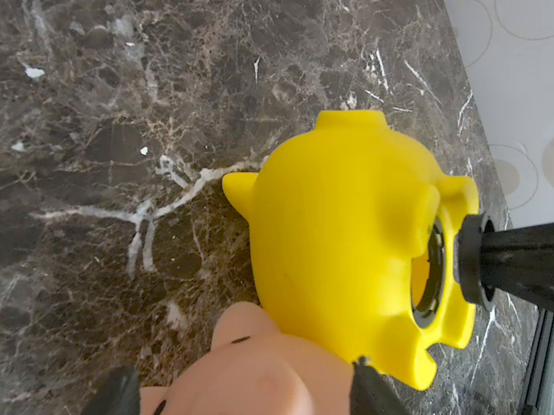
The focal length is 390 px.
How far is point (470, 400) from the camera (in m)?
0.376
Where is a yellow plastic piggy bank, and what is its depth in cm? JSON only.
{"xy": [349, 201], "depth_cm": 15.2}
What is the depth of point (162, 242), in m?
0.190
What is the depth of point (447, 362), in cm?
36.0
